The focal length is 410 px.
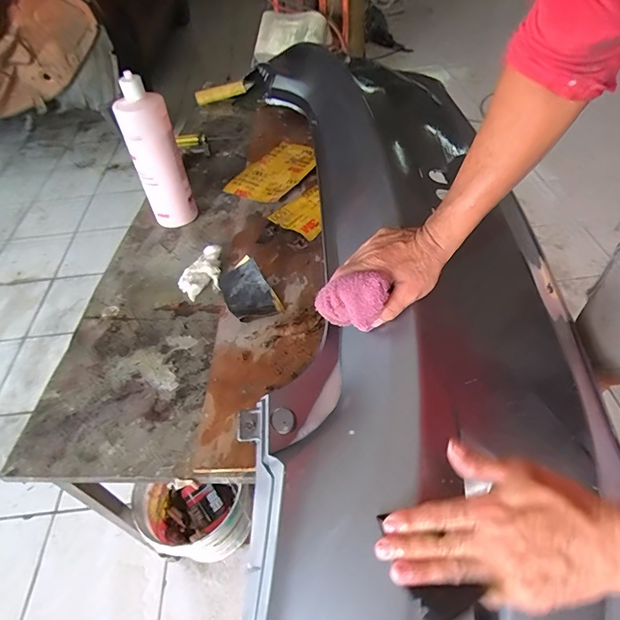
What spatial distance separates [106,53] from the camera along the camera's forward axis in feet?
7.122

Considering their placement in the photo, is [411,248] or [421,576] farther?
[411,248]

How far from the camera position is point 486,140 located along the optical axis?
449 mm

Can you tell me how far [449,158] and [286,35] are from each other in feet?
4.784

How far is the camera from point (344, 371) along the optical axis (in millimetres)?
519

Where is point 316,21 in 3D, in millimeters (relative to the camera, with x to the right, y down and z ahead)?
(32, -1437, 2064)

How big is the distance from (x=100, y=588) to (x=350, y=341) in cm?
85.9

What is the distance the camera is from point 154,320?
0.629 m

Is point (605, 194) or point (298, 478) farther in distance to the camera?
point (605, 194)

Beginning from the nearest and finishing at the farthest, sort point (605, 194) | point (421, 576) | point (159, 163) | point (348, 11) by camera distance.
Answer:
1. point (421, 576)
2. point (159, 163)
3. point (605, 194)
4. point (348, 11)

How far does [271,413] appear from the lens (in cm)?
48.2

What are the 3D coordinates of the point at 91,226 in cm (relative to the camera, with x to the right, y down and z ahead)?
(-98.6, -37.5, 186.9)

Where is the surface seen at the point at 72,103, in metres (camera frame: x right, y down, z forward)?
(-1.168, -1.017, 2.039)

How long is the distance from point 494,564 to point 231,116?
1125mm

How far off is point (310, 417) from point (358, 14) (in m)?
2.528

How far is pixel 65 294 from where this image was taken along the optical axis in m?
1.519

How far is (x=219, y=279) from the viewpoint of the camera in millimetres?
669

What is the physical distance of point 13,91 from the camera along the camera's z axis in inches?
80.20

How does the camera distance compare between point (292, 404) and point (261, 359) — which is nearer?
point (292, 404)

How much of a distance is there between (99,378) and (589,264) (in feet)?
5.093

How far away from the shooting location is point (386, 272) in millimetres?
497

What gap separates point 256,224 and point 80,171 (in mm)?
1942

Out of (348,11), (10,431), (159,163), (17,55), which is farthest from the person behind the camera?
(348,11)
